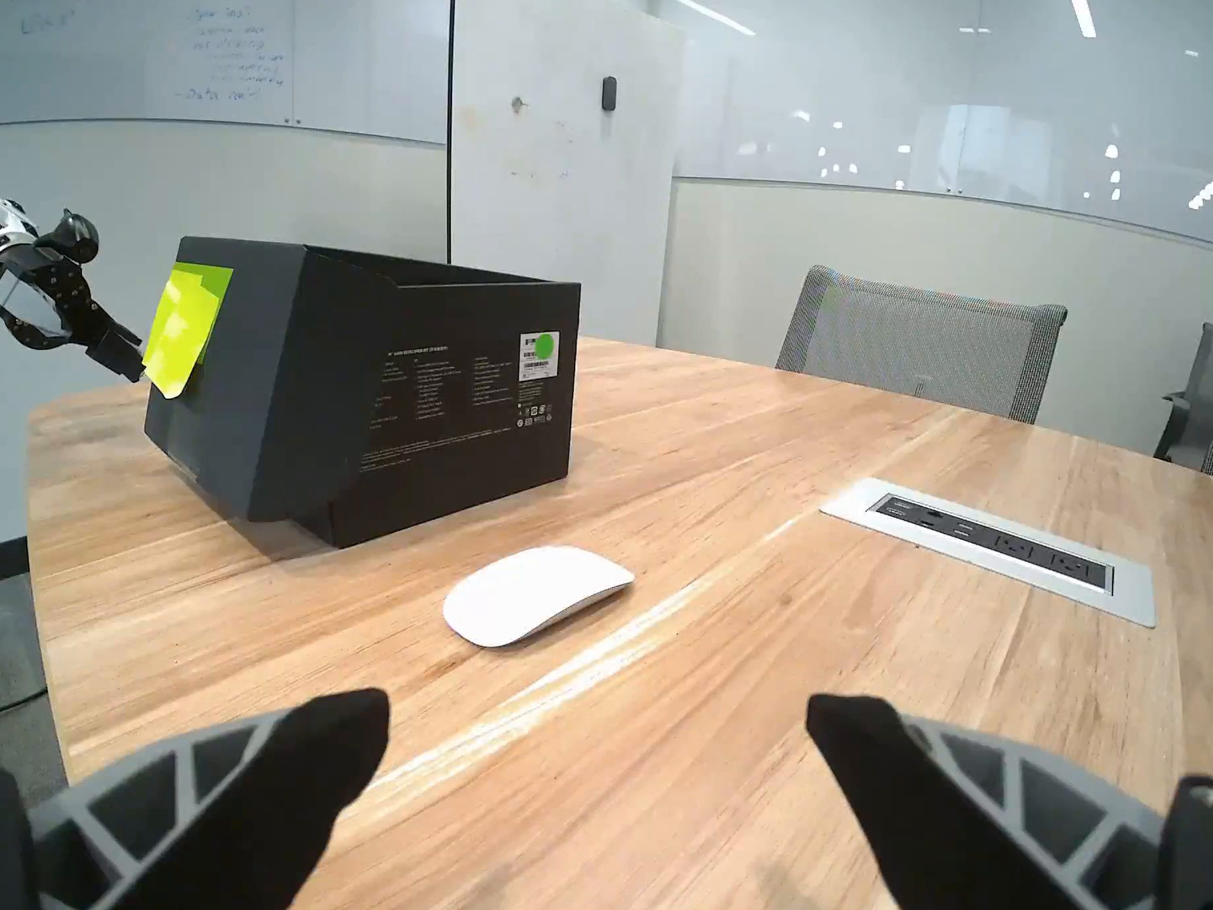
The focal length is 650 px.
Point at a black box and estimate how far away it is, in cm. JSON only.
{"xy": [365, 397], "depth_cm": 37.4}
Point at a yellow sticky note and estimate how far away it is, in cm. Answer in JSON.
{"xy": [187, 310], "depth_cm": 41.9}
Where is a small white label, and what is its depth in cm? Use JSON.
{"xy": [536, 342], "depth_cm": 46.6}
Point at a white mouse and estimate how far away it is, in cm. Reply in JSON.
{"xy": [542, 585], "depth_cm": 34.1}
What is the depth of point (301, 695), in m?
0.274
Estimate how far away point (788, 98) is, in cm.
246.2
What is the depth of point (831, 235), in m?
2.522
